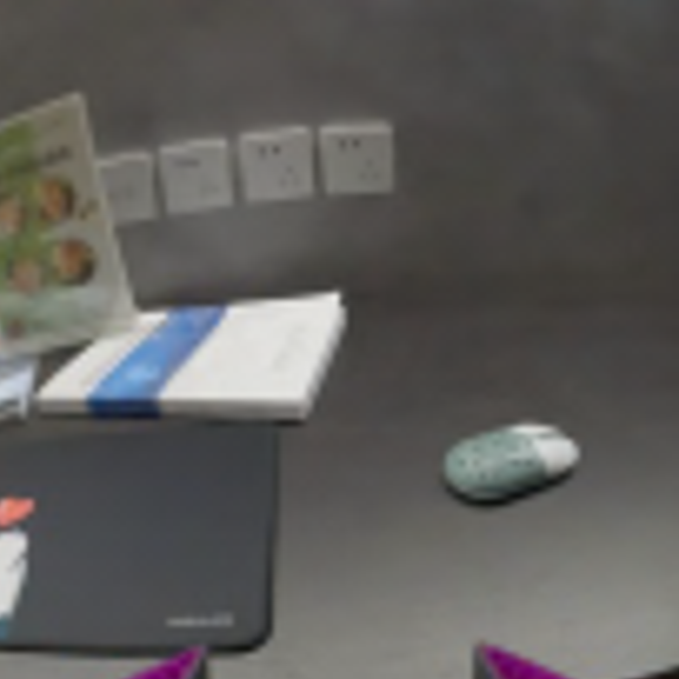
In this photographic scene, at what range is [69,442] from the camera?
1.649 feet

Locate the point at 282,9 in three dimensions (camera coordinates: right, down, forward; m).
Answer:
(-0.067, -0.418, 0.642)

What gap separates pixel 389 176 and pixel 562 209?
247mm

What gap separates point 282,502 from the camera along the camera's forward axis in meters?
0.415

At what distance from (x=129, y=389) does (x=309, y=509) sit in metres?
0.247

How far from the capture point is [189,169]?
70.8 centimetres

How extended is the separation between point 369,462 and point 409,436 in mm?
51

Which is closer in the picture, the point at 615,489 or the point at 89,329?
the point at 615,489

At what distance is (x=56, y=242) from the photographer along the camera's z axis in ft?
2.157

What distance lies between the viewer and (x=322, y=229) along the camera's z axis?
755 millimetres

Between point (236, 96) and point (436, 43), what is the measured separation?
0.848 ft

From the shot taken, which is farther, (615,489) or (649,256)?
(649,256)

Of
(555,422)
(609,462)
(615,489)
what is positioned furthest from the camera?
(555,422)

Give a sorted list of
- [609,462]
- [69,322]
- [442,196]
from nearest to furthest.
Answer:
[609,462], [69,322], [442,196]

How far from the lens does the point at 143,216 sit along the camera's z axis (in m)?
0.726

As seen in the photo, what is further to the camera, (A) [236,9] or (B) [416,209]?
(B) [416,209]

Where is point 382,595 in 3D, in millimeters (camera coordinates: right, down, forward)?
(27, 152, 324)

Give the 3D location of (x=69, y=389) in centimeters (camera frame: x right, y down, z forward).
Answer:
(-28.3, 4.5, 56.6)

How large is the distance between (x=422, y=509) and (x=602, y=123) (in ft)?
2.012

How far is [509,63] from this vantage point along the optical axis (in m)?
0.680

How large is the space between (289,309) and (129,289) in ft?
0.671

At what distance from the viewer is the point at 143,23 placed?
0.632 meters

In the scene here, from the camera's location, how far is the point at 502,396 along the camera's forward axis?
53.7 cm
